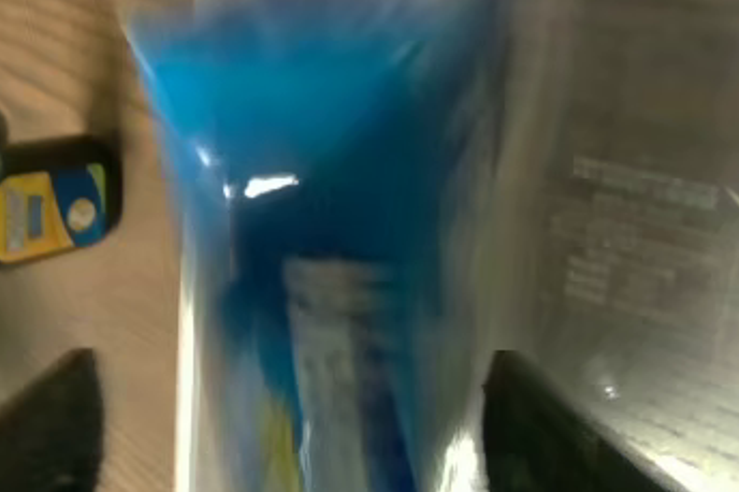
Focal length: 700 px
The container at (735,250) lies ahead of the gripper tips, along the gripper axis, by 7 centimetres.
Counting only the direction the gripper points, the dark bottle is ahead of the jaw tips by 17 centimetres.
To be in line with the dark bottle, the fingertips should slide 11 centimetres left.
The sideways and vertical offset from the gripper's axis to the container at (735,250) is 11 centimetres right and 2 centimetres down.
